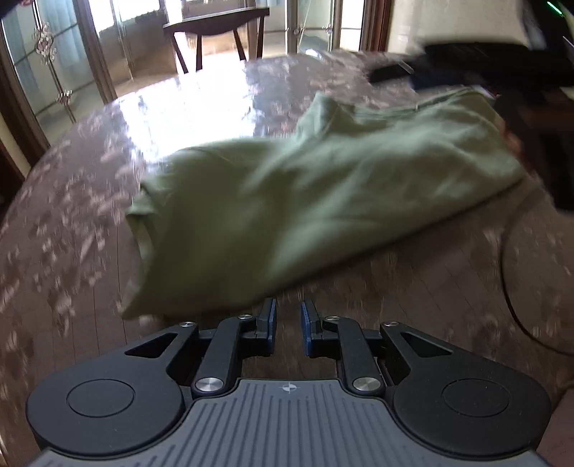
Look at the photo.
Prompt: From the camera, how far is the surface at x=330, y=346 in inches? Answer in a sentence.
Response: The distance between the camera and the surface at x=330, y=346 comes out to 3.7 inches.

Prompt: What is the depth value of the surface at x=397, y=68 in inches? Use a full sentence.
Response: Relative to the camera, the surface at x=397, y=68 sits at a depth of 5.8 inches.

Prompt: Using depth, how far is the surface at x=318, y=58 from the surface at x=330, y=346 in inches? Use a full sentence.
Response: The 3D distance between the surface at x=318, y=58 and the surface at x=330, y=346 comes to 26.8 inches.

Prompt: Which has the larger distance to the camera, the surface at x=342, y=59 or the surface at x=110, y=147? Use a full sentence.
Response: Of the two, the surface at x=342, y=59 and the surface at x=110, y=147, the farther is the surface at x=342, y=59.

Prompt: Estimate how far from the lens the surface at x=195, y=269 is. In inches, please. Tell me briefly.
Response: The depth at the surface at x=195, y=269 is 8.3 inches.

Prompt: hey which is further back, the surface at x=318, y=58 or the surface at x=160, y=336
Use a full sentence.
Response: Of the two, the surface at x=318, y=58 and the surface at x=160, y=336, the farther is the surface at x=318, y=58.

